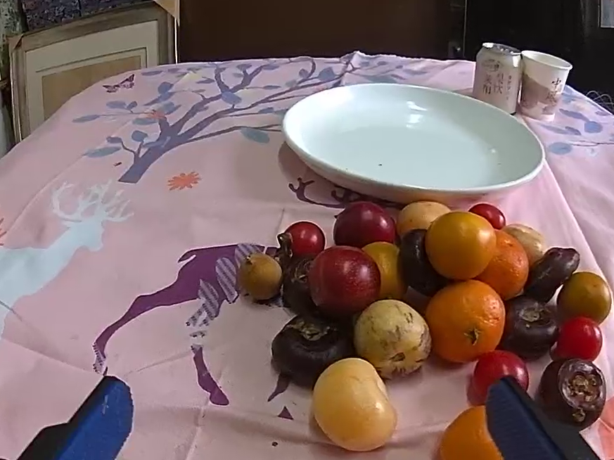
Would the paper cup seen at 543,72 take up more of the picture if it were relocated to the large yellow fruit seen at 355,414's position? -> yes
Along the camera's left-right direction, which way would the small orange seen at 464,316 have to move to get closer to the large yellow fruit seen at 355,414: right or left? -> left
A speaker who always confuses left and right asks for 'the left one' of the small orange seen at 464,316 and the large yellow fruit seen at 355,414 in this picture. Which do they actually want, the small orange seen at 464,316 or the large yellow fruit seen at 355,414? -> the small orange
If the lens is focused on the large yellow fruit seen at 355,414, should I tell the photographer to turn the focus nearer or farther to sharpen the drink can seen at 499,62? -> farther
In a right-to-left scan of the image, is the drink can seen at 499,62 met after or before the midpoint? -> before
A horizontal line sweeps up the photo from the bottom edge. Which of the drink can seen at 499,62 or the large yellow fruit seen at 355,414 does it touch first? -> the large yellow fruit
